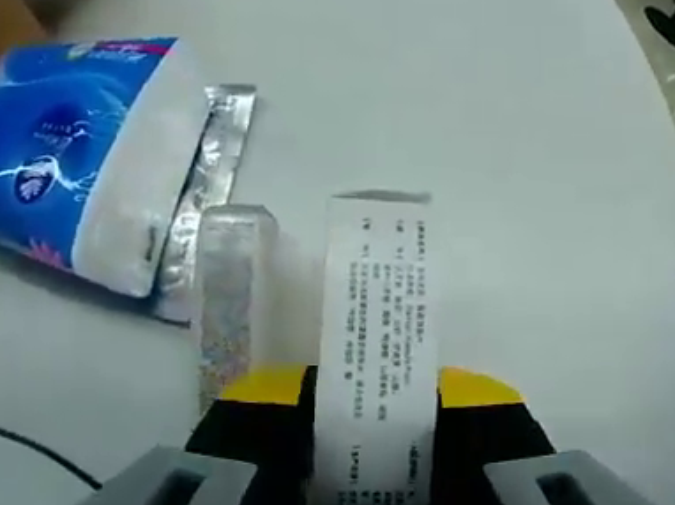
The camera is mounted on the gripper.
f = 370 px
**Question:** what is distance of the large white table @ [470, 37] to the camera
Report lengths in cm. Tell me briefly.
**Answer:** I'd estimate 19.3 centimeters.

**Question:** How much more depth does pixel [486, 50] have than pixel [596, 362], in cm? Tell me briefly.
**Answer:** Looks like 4.9 centimeters.

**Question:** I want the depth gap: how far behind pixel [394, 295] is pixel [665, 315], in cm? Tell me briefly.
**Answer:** by 5.1 centimeters

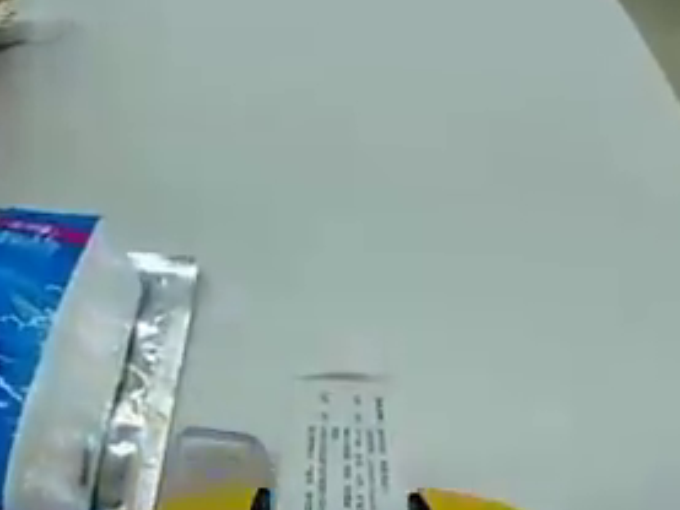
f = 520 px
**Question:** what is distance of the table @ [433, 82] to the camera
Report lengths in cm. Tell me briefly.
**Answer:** I'd estimate 27.7 centimeters.

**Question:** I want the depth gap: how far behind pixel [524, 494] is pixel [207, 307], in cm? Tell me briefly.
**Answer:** by 3.2 centimeters

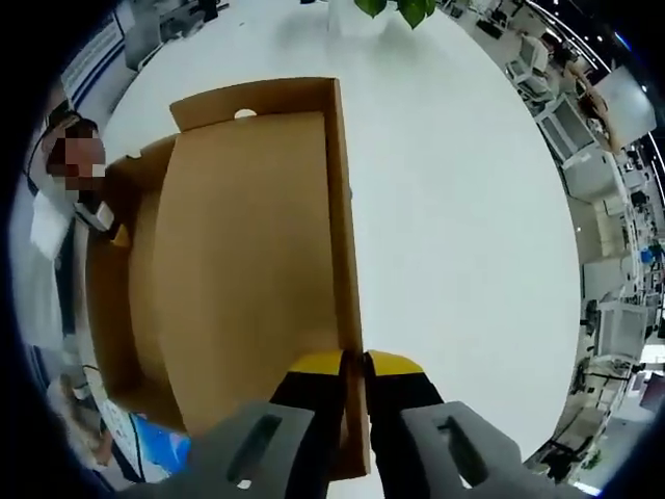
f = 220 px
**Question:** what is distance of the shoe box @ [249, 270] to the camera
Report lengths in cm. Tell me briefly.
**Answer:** I'd estimate 14.2 centimeters.

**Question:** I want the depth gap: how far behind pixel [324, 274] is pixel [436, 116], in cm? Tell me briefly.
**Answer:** by 14.8 centimeters

